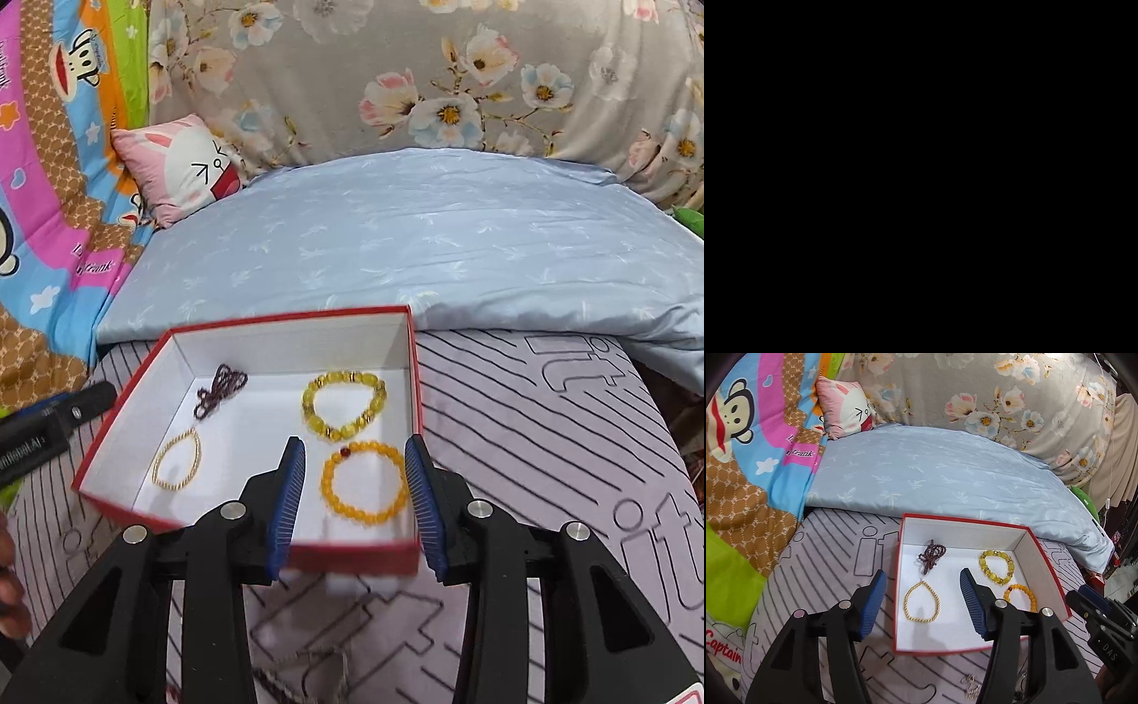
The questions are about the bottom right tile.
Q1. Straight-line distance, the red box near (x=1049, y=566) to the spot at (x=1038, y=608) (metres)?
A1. 0.073 metres.

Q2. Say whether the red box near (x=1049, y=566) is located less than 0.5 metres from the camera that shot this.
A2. Yes.

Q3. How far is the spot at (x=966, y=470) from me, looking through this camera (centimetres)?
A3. 48.5 centimetres.

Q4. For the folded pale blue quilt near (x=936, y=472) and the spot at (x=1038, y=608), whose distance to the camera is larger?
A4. The folded pale blue quilt near (x=936, y=472).

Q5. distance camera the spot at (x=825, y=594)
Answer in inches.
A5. 7.3 inches.

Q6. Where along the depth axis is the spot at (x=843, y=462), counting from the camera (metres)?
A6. 0.409 metres.

